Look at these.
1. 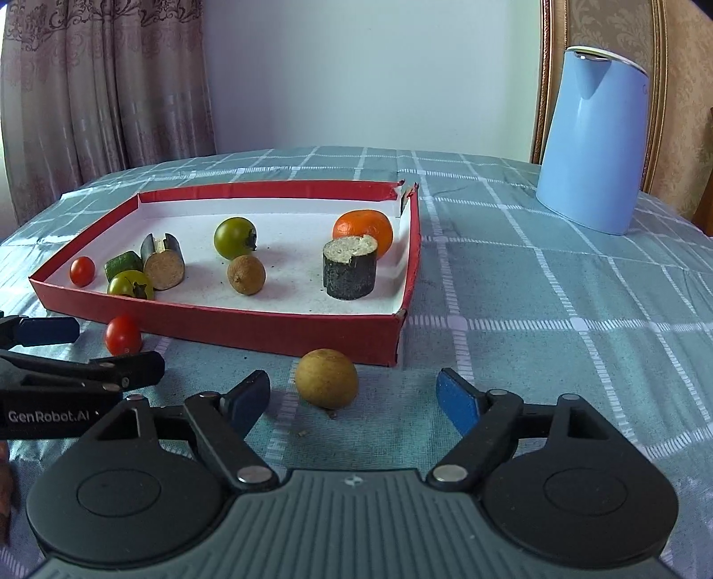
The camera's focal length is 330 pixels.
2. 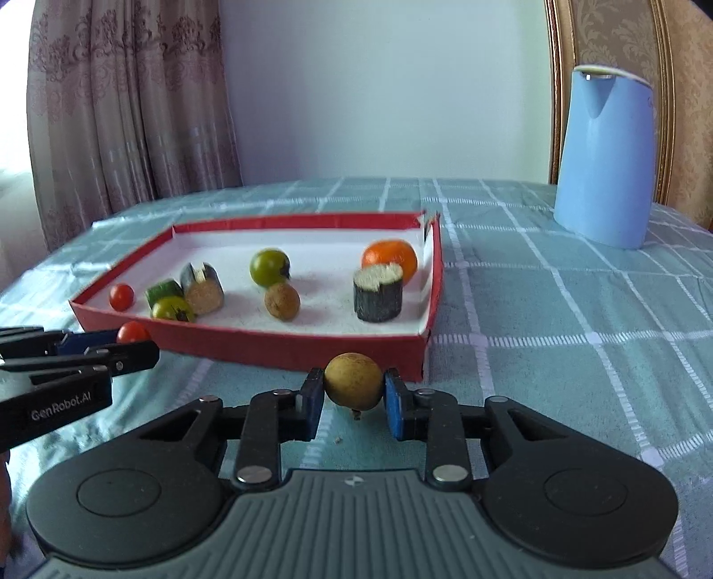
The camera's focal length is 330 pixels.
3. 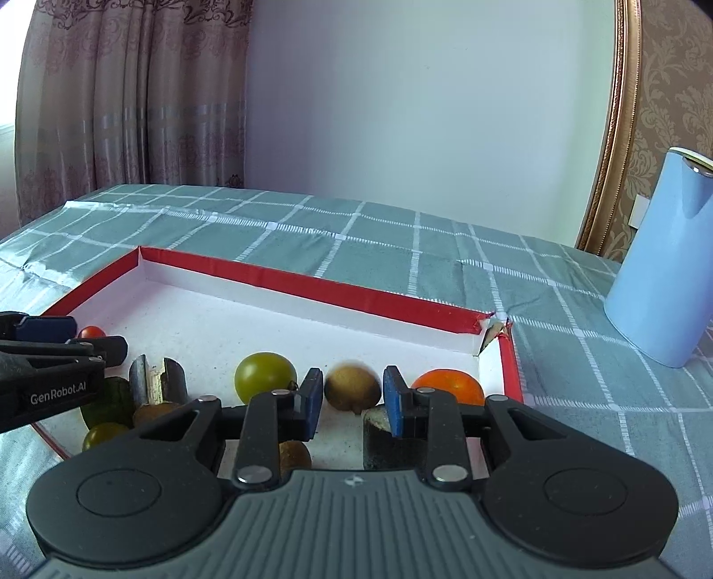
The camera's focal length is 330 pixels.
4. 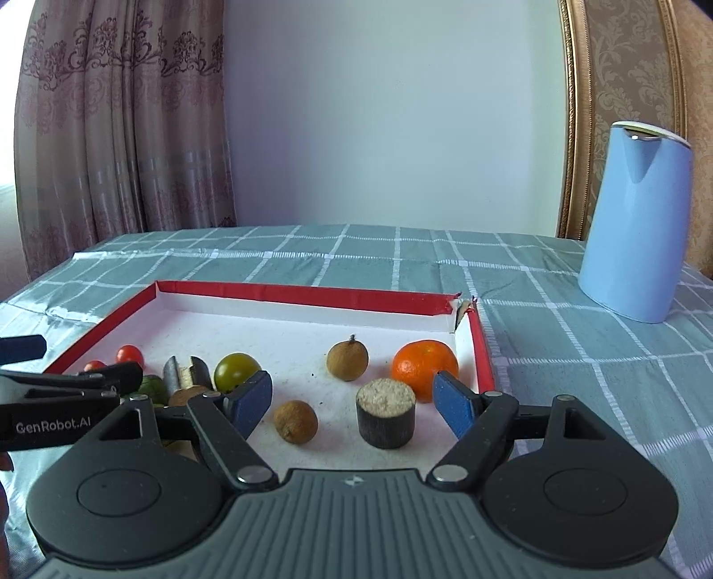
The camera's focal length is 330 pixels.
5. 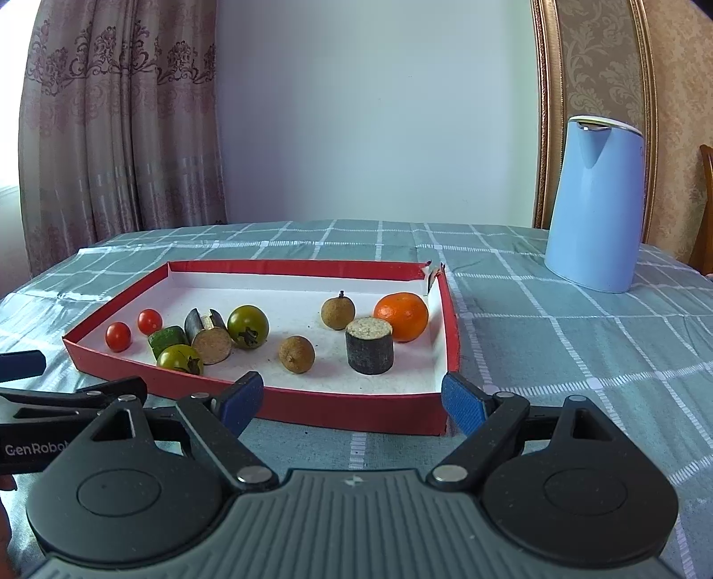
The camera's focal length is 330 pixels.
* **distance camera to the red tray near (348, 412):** 175 mm
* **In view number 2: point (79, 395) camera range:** 95 mm
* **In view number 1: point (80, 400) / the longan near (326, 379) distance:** 103 mm
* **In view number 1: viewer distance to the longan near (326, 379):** 141 mm
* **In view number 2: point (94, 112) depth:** 668 mm
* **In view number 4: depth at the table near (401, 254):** 469 mm
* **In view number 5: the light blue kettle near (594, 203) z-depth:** 333 mm
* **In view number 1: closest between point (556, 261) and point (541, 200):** point (556, 261)
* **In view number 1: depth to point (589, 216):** 325 mm
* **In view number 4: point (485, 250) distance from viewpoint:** 483 mm
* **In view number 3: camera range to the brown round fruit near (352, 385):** 132 mm
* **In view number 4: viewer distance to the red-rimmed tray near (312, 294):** 295 mm
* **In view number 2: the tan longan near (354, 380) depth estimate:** 130 mm
